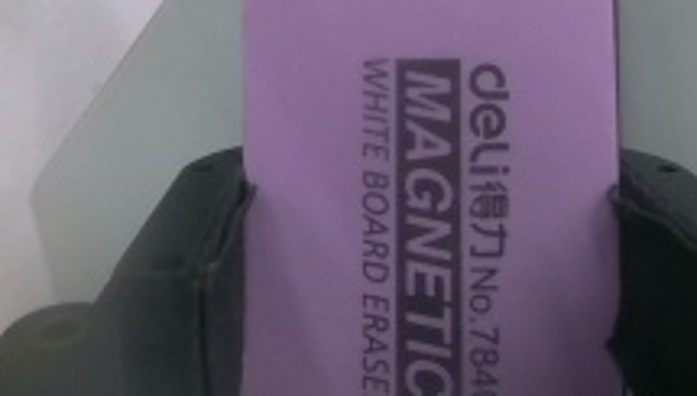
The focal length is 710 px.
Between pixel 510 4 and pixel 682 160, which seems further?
pixel 682 160

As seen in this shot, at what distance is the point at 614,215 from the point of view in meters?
0.08

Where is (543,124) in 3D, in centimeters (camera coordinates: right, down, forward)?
(2.3, -0.9, 8.1)

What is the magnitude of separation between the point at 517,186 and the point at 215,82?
0.359 feet

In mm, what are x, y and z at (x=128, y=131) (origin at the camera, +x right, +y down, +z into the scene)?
(-62, -19, 200)

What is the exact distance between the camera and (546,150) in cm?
8.1

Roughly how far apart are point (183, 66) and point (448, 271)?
12.2cm

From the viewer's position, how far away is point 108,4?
0.978 feet

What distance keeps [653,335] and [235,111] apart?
4.54 inches

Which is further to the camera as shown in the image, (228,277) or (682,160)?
(682,160)

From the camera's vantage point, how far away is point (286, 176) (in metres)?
0.09

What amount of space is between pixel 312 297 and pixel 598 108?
40 millimetres

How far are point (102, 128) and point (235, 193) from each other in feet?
0.46

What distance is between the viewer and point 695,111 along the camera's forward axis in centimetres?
11.5

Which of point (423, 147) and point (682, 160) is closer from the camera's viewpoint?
point (423, 147)

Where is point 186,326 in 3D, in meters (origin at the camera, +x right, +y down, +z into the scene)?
(-0.016, 0.012, 0.069)

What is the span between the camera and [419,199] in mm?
83

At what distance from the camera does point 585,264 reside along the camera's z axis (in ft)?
0.27

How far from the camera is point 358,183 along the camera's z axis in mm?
84

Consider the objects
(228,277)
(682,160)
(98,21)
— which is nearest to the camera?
(228,277)

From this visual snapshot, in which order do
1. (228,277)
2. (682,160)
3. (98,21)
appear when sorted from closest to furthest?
(228,277) < (682,160) < (98,21)

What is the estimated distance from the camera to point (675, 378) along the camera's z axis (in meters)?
0.07

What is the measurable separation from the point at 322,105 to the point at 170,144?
0.367 ft
